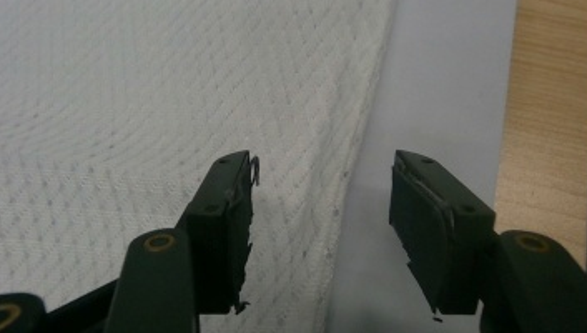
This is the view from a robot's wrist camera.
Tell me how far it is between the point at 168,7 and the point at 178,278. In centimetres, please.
~14.6 centimetres

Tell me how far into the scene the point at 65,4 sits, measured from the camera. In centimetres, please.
Around 17.0 centimetres.

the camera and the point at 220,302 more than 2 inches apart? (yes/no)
yes

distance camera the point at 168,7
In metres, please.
About 0.166 metres from the camera.

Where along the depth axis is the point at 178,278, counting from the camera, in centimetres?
Its depth is about 6.1 centimetres.

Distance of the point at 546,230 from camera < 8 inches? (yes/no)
yes

